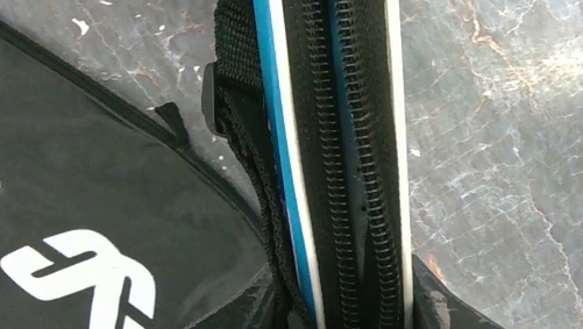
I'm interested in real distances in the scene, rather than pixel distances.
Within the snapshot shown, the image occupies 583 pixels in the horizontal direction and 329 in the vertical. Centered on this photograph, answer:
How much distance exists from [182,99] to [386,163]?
260 mm

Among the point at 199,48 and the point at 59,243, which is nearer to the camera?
the point at 199,48

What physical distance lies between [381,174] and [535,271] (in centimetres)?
29.3

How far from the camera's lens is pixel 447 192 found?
0.33 meters

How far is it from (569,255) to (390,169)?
0.967 ft

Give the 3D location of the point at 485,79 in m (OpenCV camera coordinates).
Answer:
(0.121, -0.053, 0.304)

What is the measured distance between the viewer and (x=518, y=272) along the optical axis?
1.124 ft

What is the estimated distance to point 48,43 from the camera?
348 millimetres

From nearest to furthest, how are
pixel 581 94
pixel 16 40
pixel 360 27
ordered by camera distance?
1. pixel 360 27
2. pixel 581 94
3. pixel 16 40

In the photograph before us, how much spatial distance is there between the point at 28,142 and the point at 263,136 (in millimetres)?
276

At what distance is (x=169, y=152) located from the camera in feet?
1.11

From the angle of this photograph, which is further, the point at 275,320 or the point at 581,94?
the point at 581,94

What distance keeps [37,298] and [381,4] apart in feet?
1.15

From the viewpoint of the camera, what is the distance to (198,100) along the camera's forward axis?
34.2 centimetres

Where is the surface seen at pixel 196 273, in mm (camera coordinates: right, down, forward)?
(-65, 76, 355)

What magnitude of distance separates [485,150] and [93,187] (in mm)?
257

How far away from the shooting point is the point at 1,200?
1.140 feet

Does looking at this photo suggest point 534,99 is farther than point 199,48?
No

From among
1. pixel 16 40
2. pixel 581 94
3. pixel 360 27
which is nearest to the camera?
pixel 360 27

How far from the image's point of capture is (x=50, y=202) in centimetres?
34.8

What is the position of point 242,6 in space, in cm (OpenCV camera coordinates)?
(-1.0, -3.3, 11.0)

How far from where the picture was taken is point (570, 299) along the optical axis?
1.123 feet

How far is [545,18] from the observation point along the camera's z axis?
0.941 ft
